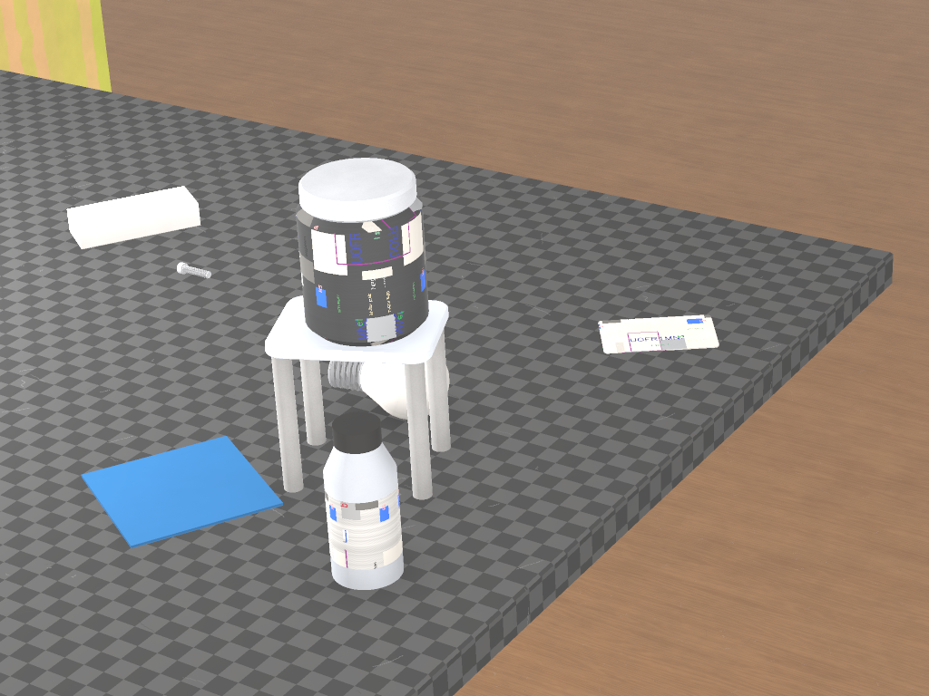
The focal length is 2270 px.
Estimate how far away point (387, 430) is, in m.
1.597
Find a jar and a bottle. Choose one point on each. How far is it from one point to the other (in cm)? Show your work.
Jar: at (362, 252), depth ≈ 143.5 cm
Bottle: at (362, 505), depth ≈ 138.7 cm
Offset across the image ≈ 15.7 cm
Depth offset = 143.5 - 138.7 = 4.8 cm
Straight-line distance = sqrt(offset across the image^2 + depth offset^2) = sqrt(15.7^2 + 4.8^2) = 16.4 cm
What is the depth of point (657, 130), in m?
3.996
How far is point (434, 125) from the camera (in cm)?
406.7
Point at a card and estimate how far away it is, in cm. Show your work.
Location: (658, 333)
Opposite edges: (600, 337), (714, 331)
Apparent size = sqrt((714 - 600)^2 + (337 - 331)^2) = 114 px
Real size ≈ 8.6 cm
Depth = focal length * real size / apparent size = 2270 * 8.6 / 114 = 171.2 cm
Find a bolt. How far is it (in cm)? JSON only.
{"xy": [192, 270], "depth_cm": 183.7}
